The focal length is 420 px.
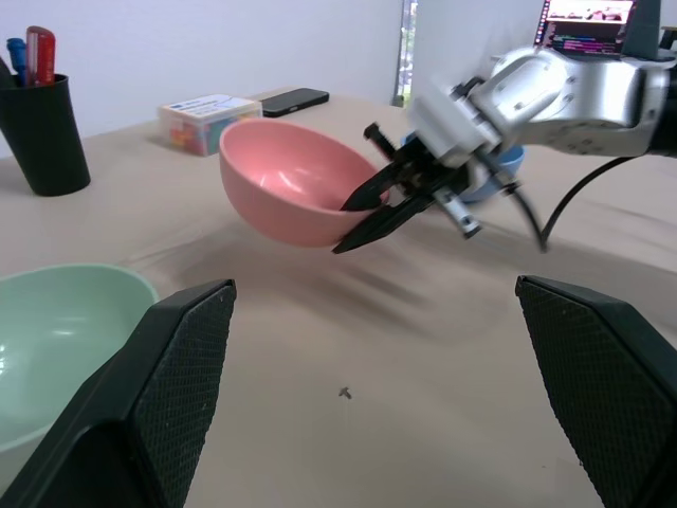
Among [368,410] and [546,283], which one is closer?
[546,283]

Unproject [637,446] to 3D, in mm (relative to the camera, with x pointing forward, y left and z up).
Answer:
(63, -45, -29)

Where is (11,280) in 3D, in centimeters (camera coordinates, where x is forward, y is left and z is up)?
(27.6, 22.0, -1.6)

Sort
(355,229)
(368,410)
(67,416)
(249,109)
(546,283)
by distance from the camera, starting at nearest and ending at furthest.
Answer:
1. (67,416)
2. (546,283)
3. (368,410)
4. (355,229)
5. (249,109)

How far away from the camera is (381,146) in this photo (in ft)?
1.08

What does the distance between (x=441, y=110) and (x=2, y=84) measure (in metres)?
0.47

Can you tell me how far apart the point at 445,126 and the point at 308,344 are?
0.558ft

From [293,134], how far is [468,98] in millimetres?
168

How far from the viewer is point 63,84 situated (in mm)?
458

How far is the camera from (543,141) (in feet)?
1.01

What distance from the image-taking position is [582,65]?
0.28m

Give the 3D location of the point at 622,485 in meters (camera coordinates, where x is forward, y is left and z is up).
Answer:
(0.066, -0.045, -0.036)

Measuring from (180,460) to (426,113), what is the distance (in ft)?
0.81

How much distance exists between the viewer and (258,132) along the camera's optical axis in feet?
1.19

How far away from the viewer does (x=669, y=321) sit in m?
0.30

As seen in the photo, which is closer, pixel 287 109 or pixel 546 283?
pixel 546 283

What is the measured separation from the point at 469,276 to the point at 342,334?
0.416ft

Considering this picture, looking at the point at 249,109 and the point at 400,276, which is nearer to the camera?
the point at 400,276

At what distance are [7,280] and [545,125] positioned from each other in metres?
0.38

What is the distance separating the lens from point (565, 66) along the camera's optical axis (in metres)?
0.28

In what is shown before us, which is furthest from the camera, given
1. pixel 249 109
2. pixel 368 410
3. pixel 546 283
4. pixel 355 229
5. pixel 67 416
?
pixel 249 109

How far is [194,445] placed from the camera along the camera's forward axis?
73 millimetres

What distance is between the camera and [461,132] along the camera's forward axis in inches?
10.17
